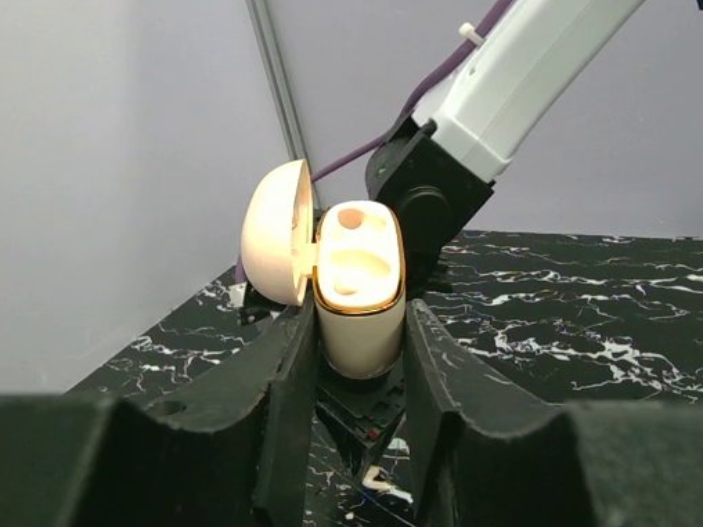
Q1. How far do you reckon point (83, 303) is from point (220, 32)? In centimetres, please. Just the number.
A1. 47.1

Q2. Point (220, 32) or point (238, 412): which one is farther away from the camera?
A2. point (220, 32)

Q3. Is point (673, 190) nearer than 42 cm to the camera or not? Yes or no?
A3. No.

